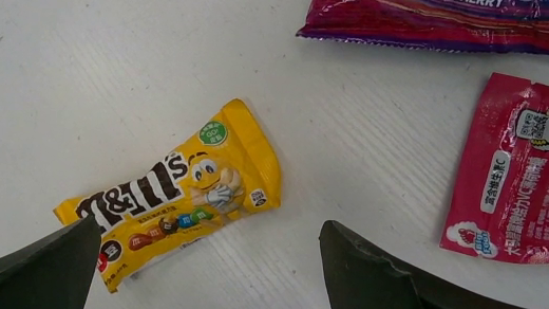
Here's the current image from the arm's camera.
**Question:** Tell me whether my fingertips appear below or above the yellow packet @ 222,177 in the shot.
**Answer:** The fingertips appear below the yellow packet @ 222,177 in the shot.

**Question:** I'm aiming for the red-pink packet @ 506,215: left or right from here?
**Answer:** The answer is right.

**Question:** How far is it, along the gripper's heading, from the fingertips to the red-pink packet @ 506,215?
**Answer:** 3.4cm more.

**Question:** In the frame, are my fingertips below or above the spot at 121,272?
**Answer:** In the frame, the fingertips are above the spot at 121,272.

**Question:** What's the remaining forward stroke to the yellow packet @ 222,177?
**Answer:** 6.2cm in the pointing direction.

